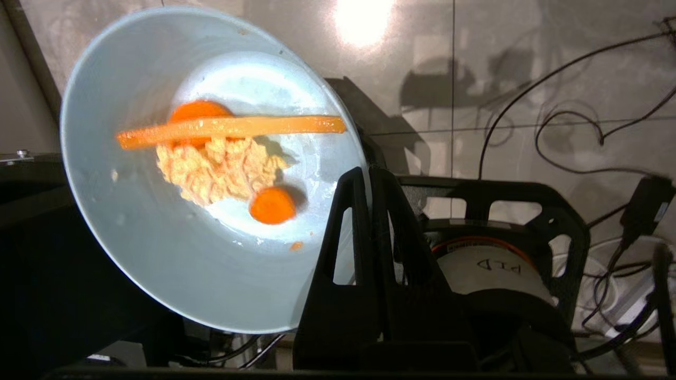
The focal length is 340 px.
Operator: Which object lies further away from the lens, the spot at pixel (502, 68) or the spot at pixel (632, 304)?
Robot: spot at pixel (632, 304)
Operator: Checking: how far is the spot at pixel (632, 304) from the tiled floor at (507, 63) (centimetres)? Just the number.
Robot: 66.7
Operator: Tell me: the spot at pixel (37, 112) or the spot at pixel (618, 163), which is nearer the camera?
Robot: spot at pixel (618, 163)
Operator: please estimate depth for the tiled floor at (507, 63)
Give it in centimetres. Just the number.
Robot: 67.2
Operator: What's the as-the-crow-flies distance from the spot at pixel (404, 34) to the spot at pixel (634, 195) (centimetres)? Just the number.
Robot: 60.2
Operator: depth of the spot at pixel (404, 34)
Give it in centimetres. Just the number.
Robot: 68.7
